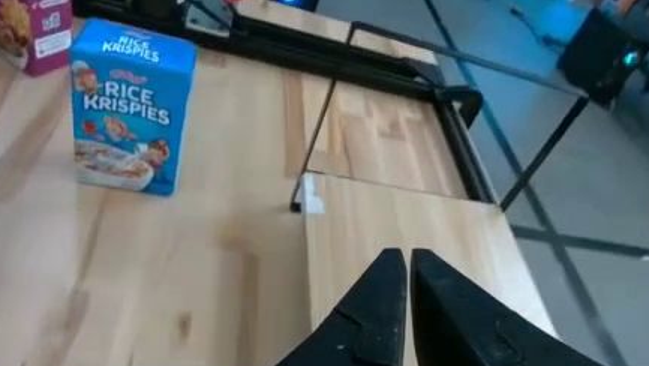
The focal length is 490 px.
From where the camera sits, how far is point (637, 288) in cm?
187.7

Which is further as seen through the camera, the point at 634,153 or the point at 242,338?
the point at 634,153

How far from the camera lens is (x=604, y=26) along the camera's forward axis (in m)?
3.090

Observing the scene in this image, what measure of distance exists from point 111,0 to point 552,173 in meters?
2.289

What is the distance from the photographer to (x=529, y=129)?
106.29 inches

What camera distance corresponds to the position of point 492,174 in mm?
2252

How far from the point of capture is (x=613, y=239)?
209.5 centimetres

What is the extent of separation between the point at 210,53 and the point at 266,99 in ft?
0.327

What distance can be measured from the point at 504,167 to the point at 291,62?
1.949 meters

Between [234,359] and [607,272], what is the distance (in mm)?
2027

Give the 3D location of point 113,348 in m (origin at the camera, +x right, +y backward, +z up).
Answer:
(-0.129, -0.308, -0.102)

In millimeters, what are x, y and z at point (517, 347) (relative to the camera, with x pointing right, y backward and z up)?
(25, -61, -21)

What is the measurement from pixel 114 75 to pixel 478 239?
307mm

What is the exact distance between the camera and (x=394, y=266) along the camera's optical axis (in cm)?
9.3

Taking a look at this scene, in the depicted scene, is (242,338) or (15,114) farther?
(15,114)

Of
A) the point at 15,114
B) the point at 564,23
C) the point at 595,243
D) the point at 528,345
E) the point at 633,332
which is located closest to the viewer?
the point at 528,345

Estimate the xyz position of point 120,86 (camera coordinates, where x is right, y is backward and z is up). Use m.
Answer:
(-0.135, -0.339, 0.064)

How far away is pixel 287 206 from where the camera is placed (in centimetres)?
44.2

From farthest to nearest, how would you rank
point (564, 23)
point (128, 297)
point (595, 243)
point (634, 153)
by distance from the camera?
point (564, 23) > point (634, 153) > point (595, 243) > point (128, 297)

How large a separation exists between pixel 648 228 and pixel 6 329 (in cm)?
263.5

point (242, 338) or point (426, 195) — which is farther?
point (426, 195)

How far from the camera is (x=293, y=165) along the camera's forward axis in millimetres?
485

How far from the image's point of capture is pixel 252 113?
0.529 meters
